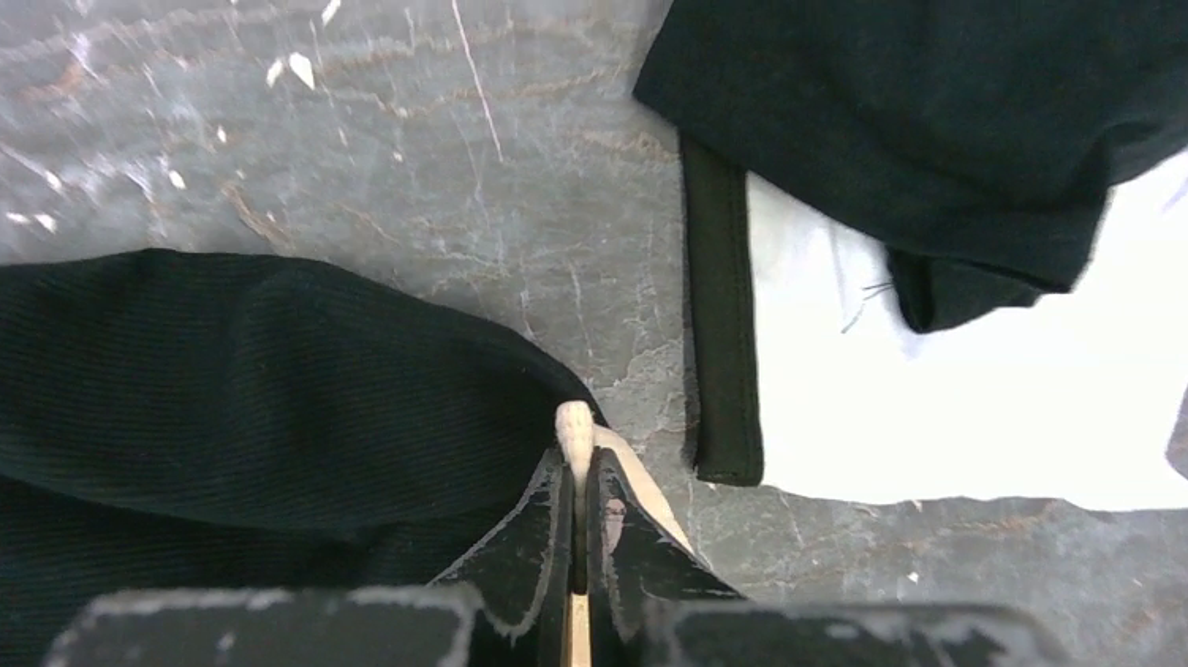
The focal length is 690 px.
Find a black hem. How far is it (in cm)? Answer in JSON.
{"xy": [712, 177], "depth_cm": 19.4}
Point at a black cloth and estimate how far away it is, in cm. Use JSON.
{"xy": [204, 419], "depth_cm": 16.0}
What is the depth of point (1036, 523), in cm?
23.1
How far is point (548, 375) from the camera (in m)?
0.17
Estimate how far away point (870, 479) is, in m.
0.21
